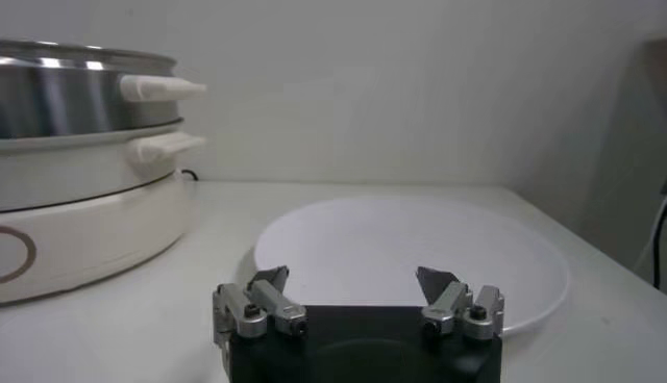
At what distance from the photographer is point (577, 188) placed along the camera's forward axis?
0.686 m

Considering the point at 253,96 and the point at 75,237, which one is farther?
the point at 253,96

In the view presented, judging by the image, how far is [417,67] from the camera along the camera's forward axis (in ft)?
2.073

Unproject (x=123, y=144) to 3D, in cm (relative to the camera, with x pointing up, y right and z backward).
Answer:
(4.7, -20.5, -32.4)

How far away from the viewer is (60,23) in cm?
65.1

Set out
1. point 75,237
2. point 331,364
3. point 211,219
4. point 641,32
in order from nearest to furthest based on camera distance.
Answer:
point 331,364 → point 75,237 → point 211,219 → point 641,32

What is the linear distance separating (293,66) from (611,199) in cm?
68.9

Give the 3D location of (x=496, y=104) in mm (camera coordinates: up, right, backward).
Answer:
(168, 303, -646)

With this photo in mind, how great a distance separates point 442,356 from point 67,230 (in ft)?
1.078

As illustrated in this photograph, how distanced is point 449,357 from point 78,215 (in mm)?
328

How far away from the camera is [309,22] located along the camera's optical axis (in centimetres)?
61.8

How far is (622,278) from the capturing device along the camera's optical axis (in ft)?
1.164

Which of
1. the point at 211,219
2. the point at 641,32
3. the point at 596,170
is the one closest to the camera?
the point at 211,219

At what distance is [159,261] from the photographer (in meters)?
0.384

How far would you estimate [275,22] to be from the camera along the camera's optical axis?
0.622 m

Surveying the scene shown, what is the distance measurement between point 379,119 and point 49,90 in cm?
50.6

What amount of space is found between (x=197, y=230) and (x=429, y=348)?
404 millimetres

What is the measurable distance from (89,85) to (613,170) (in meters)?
0.851

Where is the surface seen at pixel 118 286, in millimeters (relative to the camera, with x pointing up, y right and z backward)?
(-93, -217, -335)

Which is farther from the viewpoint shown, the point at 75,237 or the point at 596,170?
the point at 596,170

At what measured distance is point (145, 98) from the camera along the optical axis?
1.056 feet

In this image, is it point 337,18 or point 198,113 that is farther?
point 198,113

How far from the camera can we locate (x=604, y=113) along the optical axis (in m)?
0.641
